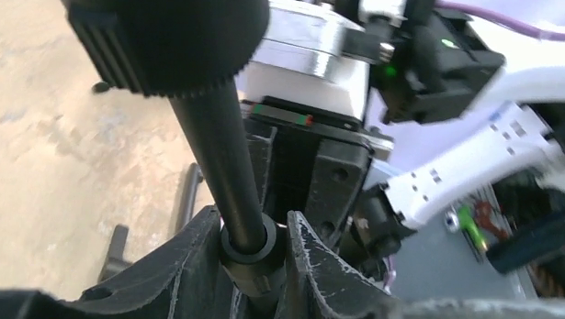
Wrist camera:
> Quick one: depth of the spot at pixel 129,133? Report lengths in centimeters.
55.2 cm or so.
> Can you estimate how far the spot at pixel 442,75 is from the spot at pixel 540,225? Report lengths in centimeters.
It comes to 69.6 cm.
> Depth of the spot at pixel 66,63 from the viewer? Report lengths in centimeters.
Approximately 56.3 cm.
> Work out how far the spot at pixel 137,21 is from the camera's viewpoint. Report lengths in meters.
Roughly 0.039 m from the viewpoint.
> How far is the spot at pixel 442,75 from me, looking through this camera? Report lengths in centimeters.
Its depth is about 26.0 cm.
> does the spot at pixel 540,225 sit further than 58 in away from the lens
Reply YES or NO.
NO.
